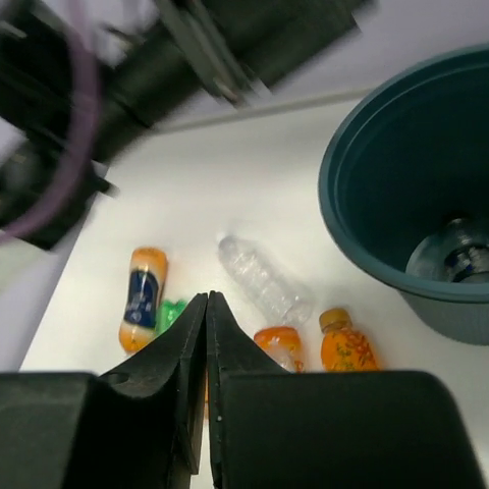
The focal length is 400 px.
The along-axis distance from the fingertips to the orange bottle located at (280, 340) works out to 156 mm.
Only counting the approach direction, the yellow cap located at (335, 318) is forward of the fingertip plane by 175 mm.
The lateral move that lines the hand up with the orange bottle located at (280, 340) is 79 mm to the right.
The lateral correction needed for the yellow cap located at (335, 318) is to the right.
